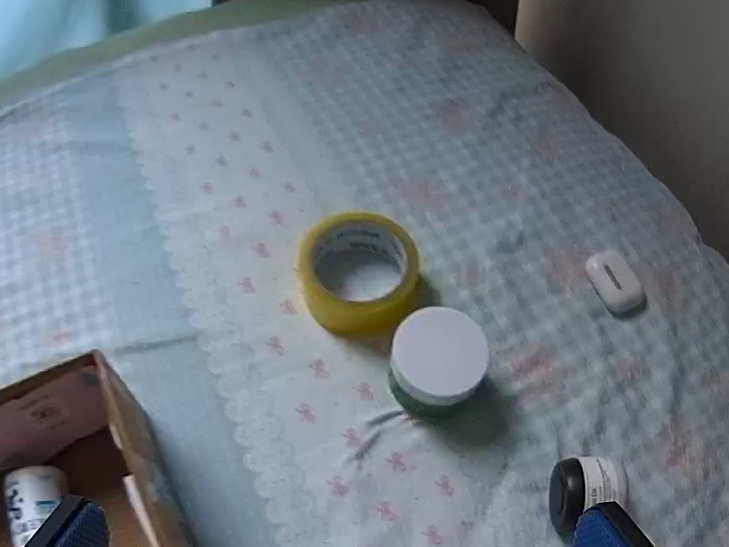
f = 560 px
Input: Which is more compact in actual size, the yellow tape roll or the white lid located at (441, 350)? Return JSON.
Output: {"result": "white lid"}
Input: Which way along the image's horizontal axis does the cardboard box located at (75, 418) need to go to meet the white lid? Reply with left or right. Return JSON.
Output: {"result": "right"}
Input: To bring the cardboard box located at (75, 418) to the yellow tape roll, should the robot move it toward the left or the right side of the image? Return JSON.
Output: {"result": "right"}
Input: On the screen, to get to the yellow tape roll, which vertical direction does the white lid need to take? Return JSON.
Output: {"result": "up"}
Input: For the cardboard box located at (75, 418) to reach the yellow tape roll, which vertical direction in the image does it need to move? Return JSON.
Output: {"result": "up"}
